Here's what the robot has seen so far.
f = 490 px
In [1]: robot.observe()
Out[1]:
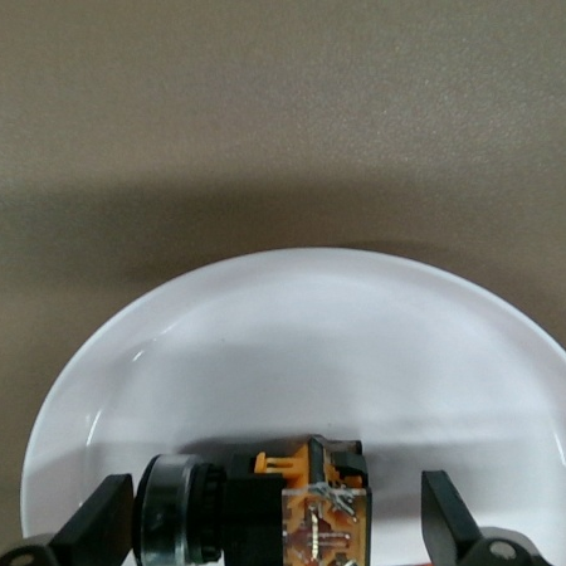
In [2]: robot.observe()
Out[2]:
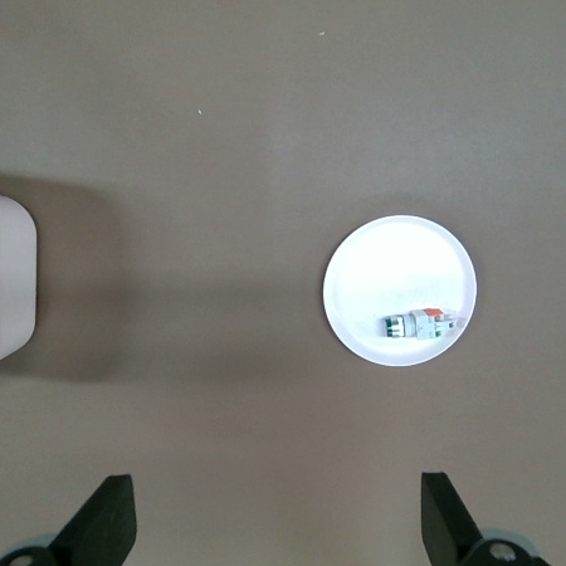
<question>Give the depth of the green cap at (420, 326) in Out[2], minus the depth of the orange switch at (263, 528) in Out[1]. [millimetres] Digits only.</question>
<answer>439</answer>
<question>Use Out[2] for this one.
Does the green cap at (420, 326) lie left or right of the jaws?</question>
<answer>right</answer>
